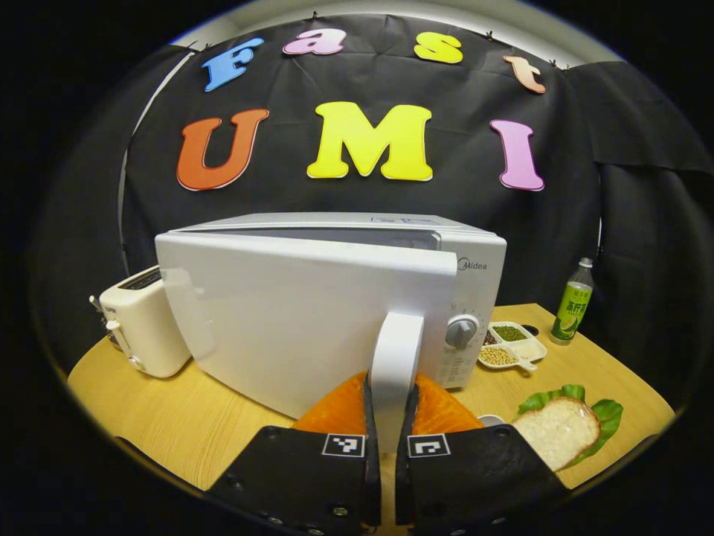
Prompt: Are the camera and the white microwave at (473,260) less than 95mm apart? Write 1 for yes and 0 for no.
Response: 0

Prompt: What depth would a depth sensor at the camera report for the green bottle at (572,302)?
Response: 291mm.

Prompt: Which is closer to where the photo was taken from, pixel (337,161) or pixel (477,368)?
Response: Pixel (477,368).

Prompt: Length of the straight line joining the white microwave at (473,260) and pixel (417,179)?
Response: 498mm.

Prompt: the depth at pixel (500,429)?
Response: 56mm.

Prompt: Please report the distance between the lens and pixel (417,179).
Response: 605mm.

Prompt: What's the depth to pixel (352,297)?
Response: 130mm.

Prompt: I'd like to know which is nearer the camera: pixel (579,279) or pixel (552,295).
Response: Pixel (579,279).

